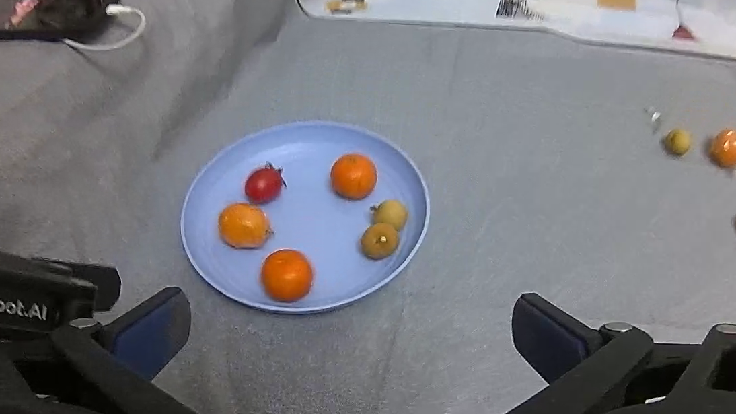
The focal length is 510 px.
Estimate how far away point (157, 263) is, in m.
0.379
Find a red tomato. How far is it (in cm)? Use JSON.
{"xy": [264, 182], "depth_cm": 41.4}
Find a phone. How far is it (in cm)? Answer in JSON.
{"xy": [62, 11], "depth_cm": 37.4}
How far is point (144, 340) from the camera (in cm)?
10.2
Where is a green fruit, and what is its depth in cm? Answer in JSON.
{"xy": [388, 212], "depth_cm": 38.9}
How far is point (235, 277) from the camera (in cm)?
37.1
